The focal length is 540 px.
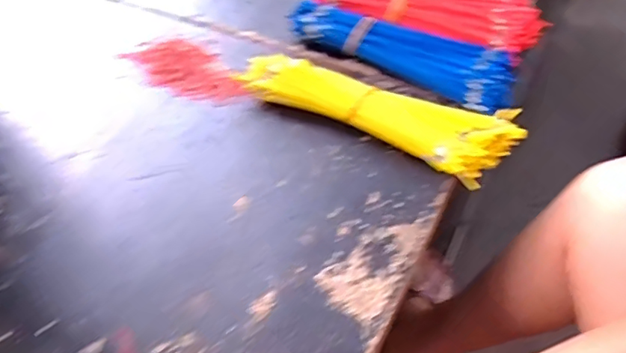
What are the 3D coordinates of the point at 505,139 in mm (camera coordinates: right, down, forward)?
(175, -34, 480)

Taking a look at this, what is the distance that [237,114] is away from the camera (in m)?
0.559

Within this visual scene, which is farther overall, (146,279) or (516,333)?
(516,333)

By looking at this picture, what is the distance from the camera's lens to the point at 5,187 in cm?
54.2

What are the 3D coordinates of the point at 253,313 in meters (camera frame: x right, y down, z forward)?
(-0.045, 0.106, 0.425)

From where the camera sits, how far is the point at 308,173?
0.509 m

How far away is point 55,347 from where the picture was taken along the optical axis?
43.2 cm

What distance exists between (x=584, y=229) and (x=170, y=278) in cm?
35.1

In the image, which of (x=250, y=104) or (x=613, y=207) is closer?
(x=613, y=207)

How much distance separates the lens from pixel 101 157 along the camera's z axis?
0.551 metres

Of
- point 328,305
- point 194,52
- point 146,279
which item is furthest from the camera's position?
point 194,52

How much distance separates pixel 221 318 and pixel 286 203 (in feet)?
0.381

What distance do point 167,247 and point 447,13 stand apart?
14.53 inches

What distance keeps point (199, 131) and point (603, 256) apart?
0.389 meters

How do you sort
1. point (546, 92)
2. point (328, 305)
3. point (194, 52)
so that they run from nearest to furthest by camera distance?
point (328, 305) < point (194, 52) < point (546, 92)

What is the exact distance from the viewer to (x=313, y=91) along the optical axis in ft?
1.741

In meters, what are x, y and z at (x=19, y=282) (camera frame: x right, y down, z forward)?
(-0.239, 0.088, 0.472)

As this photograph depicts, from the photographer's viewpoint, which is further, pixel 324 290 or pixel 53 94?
pixel 53 94

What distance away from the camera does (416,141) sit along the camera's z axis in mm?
492

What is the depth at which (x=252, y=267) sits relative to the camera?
17.94 inches

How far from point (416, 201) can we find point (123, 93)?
33.1cm

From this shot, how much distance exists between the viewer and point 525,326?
20.59 inches

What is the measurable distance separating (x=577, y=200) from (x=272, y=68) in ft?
1.027
